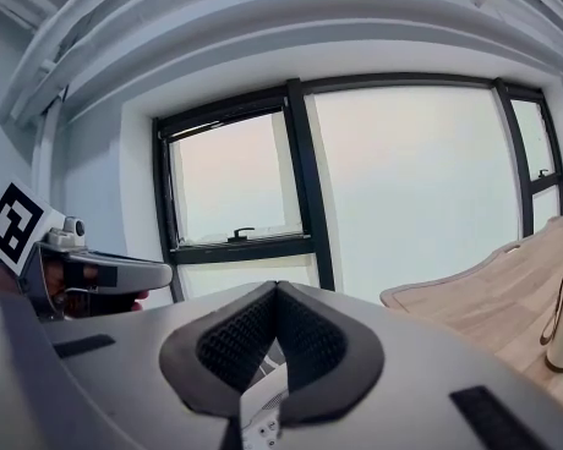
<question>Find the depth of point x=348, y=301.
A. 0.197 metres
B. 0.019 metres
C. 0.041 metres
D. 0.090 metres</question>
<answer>D</answer>
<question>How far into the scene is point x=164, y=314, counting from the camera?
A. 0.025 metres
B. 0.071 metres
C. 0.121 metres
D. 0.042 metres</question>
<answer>B</answer>
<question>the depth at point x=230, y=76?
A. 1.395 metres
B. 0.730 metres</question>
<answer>B</answer>
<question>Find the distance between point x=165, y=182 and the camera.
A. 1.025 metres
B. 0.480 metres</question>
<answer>A</answer>
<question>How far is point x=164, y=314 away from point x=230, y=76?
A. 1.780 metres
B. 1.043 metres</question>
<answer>B</answer>
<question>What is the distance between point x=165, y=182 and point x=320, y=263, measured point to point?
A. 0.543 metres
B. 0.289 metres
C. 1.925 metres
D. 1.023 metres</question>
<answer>D</answer>
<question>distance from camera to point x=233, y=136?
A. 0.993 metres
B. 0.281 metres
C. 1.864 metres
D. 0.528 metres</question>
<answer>A</answer>
